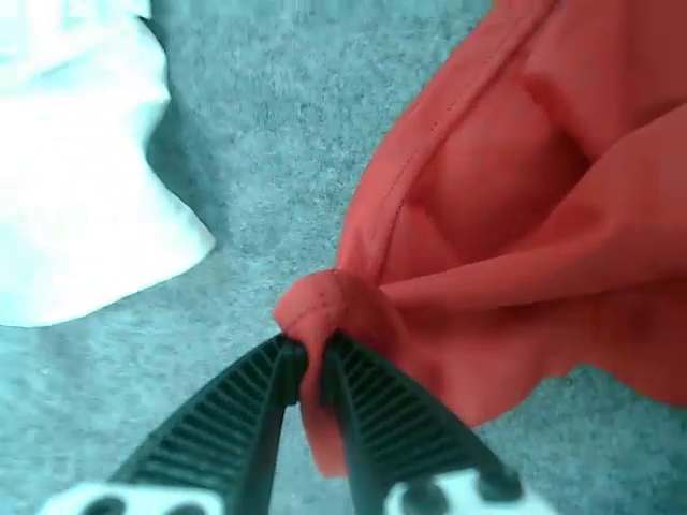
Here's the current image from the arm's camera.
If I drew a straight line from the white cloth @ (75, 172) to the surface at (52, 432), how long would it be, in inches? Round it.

Straight line: 5 in.

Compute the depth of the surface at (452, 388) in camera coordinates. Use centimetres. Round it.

I'd say 15 cm.

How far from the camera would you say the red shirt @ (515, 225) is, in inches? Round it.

It's roughly 6 in from the lens.

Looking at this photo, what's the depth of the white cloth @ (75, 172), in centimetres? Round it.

Depth: 18 cm.

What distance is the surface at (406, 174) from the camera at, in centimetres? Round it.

I'd say 17 cm.

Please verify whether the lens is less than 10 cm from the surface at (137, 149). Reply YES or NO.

NO.

